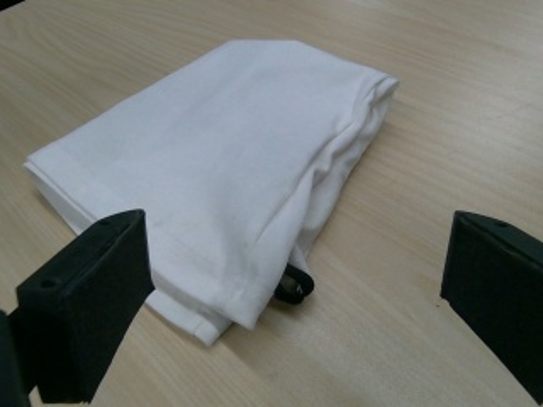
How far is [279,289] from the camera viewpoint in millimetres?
174

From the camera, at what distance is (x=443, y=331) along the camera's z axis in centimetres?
16.9

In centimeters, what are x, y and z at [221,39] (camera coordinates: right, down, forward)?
(-4.7, -15.2, 34.0)

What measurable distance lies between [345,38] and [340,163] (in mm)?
166

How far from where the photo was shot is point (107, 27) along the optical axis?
37.2 centimetres

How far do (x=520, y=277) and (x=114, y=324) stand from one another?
0.278 ft

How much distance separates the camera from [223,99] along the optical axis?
243 mm

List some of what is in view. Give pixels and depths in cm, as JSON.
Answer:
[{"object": "folded white cloth", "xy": [216, 161], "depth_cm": 21.2}]

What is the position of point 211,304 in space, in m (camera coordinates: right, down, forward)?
(-0.027, 0.046, 0.166)

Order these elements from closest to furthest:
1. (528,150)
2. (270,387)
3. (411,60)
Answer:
(270,387) → (528,150) → (411,60)

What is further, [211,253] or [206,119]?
[206,119]

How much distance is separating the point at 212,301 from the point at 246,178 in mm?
66

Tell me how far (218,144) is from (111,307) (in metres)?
0.15

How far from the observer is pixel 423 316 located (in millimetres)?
174

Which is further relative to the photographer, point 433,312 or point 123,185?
point 123,185

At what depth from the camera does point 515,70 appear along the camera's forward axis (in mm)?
280

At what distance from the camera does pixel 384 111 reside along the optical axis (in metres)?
0.24

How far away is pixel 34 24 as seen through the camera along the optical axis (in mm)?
391
